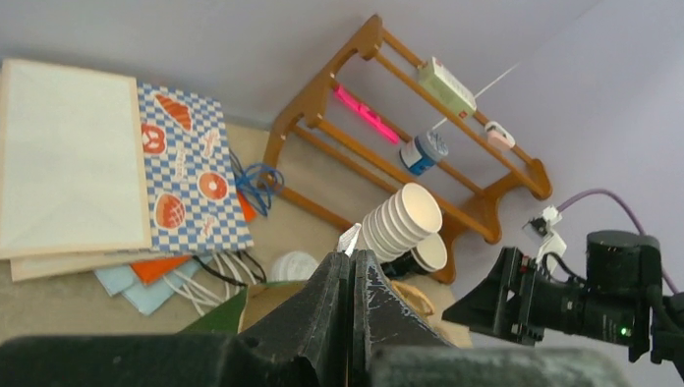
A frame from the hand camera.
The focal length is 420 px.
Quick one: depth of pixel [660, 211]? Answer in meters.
Looks like 0.71 meters.
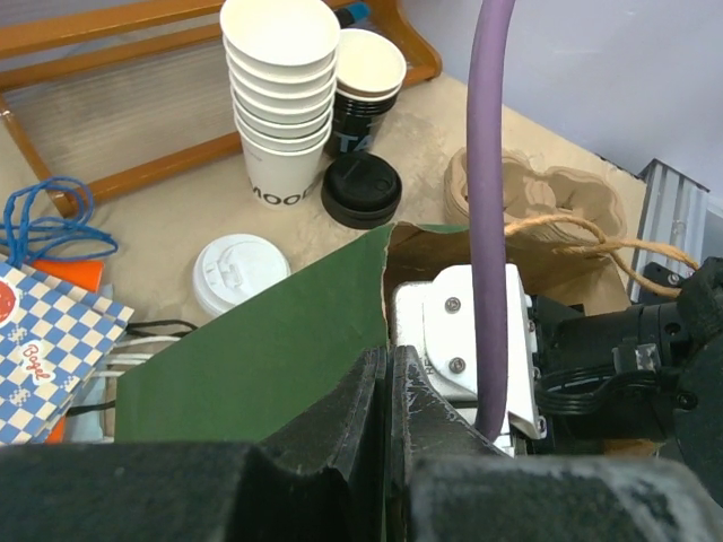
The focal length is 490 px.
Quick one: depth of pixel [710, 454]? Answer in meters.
Looks like 0.11 meters.
